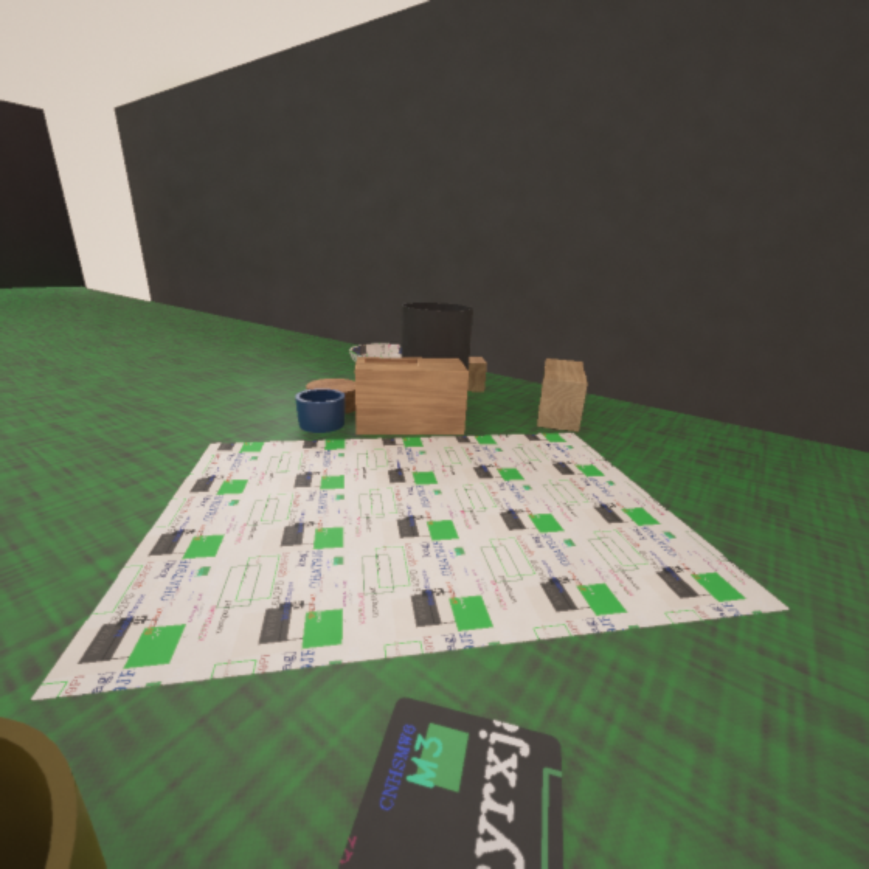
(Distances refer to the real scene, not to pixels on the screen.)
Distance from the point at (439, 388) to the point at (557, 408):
4.3 inches
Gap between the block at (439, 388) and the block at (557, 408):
2.8 inches
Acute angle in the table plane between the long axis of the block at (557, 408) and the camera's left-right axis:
75 degrees
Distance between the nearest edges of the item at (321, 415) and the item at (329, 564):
0.6 inches
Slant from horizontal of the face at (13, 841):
86 degrees
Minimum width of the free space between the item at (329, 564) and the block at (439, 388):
0.2 inches
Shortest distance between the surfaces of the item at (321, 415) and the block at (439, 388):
0.4 inches
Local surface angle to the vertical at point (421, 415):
0 degrees
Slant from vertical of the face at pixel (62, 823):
90 degrees
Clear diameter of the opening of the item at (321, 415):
1.3 inches
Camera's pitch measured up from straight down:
68 degrees
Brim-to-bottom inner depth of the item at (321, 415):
0.9 inches
